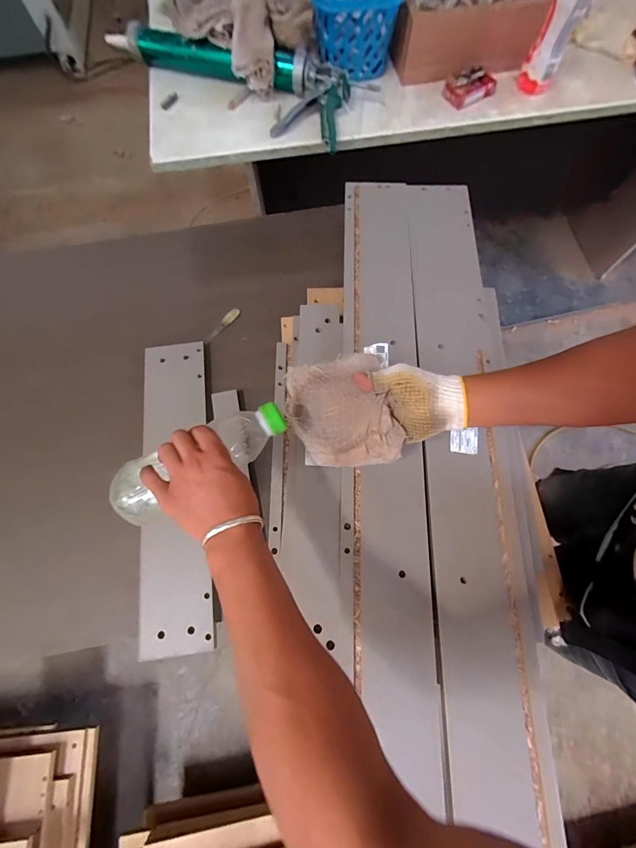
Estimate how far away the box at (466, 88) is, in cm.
69.3
